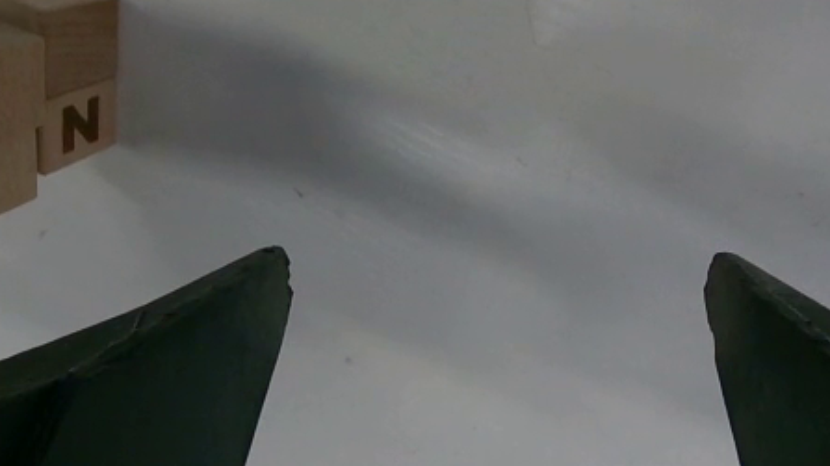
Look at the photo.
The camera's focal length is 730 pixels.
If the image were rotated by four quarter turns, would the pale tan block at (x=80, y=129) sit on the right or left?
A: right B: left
B
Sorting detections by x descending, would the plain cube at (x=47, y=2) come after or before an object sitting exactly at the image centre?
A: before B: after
B
